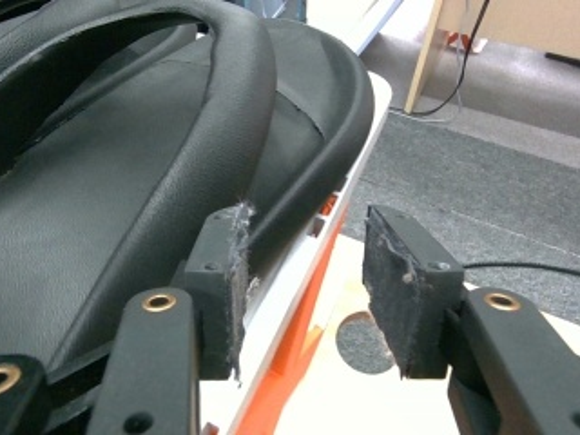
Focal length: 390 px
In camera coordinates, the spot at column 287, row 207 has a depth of 15cm.
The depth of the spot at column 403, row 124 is 149cm.
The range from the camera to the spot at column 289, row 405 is 28cm.
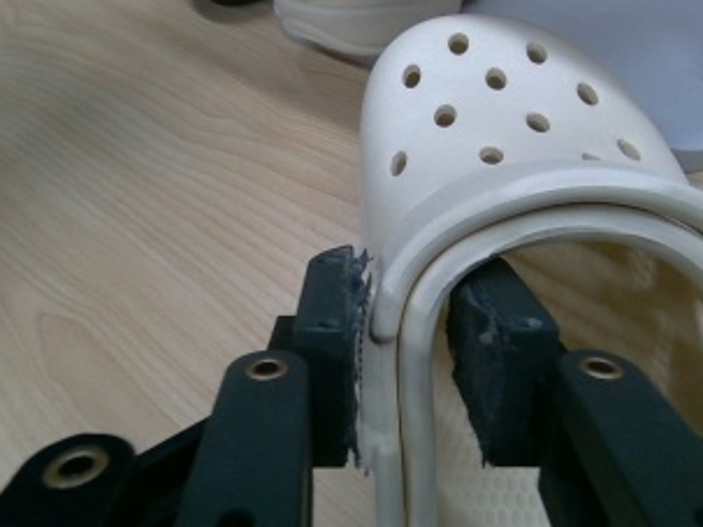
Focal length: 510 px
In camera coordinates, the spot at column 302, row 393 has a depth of 7cm.
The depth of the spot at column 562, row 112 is 13cm.
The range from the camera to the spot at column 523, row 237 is 8cm.
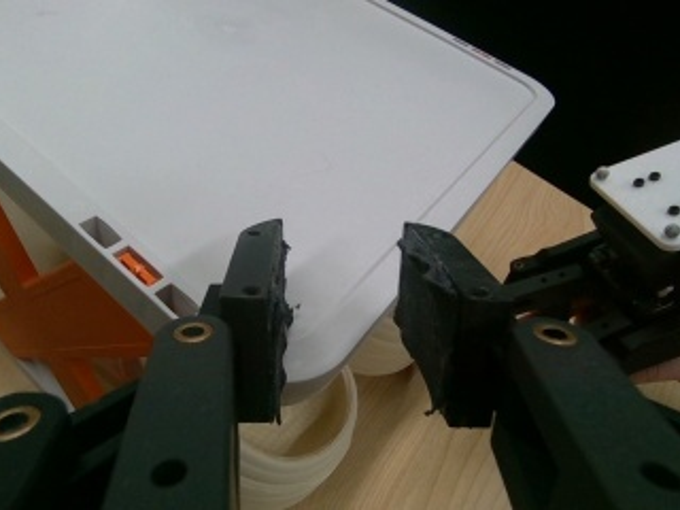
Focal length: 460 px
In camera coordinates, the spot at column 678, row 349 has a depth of 23cm.
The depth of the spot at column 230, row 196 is 13cm.
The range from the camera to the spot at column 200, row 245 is 11cm.
